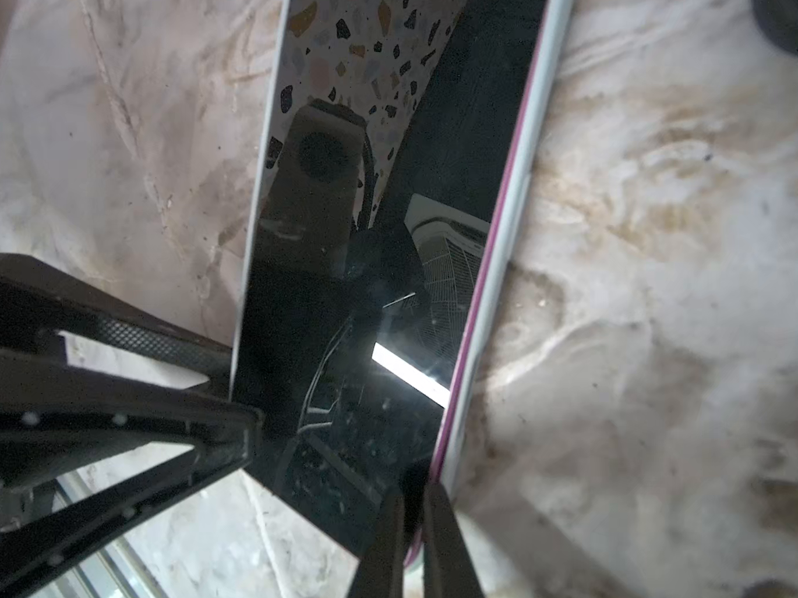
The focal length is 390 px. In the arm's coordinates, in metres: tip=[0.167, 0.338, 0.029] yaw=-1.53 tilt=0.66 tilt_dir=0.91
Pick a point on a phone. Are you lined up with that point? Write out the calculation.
Phone: at (424, 24)
Spot straight below the gripper: (437, 477)
Error right in the picture ≈ -0.001 m
Error up in the picture ≈ 0.109 m
Picture right, in the arm's axes = (cos(yaw), sin(yaw)) = (cos(-1.53), sin(-1.53)) = (0.041, -0.999)
Picture up, in the arm's axes = (-sin(yaw), cos(yaw)) = (0.999, 0.041)
Move = error right * picture right + error up * picture up = -0.001 * (0.041, -0.999) + 0.109 * (0.999, 0.041) = (0.109, 0.005) m
Target = tip + move = (0.167, 0.338) + (0.109, 0.005) = (0.276, 0.343) m
Length of the move = sqrt(0.109^2 + 0.005^2) = 0.109 m
Lined up (within 0.02 m)? 0.109 >= 0.02, so no
